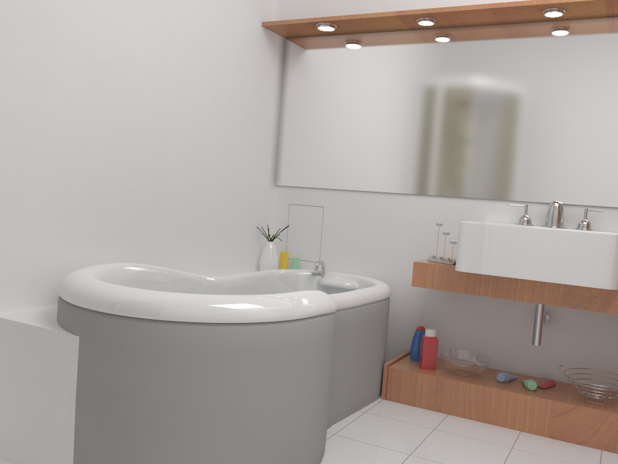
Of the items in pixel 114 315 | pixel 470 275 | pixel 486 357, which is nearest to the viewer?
pixel 114 315

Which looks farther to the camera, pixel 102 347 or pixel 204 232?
pixel 204 232

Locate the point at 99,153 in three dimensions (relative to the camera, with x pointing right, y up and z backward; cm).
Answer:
(-86, 32, -248)

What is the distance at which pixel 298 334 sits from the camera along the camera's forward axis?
1.96 m

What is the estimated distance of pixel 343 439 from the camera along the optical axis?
96.8 inches

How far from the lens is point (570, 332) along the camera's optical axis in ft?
9.55

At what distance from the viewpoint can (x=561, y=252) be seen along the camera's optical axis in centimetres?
242

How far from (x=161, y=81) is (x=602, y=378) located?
2.50 meters

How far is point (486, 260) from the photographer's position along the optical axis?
2.56 meters

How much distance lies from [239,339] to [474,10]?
2.00 m

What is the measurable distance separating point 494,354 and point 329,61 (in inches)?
74.0

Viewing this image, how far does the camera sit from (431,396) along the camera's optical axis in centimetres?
288

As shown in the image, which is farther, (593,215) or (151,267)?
(593,215)

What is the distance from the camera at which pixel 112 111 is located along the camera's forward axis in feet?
8.25

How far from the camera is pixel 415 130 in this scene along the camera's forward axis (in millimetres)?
3264

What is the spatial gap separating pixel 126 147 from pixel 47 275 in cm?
64

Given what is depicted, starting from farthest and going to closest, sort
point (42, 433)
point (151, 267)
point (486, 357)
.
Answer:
point (486, 357), point (151, 267), point (42, 433)

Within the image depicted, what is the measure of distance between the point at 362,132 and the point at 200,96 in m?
0.94

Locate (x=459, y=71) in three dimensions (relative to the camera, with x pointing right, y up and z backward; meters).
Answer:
(0.79, 0.84, -3.15)

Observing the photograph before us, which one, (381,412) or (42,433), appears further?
(381,412)

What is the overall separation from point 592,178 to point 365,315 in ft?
4.18

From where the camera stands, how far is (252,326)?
6.05 ft

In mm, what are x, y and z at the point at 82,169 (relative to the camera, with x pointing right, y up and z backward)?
(-899, 248, -2408)
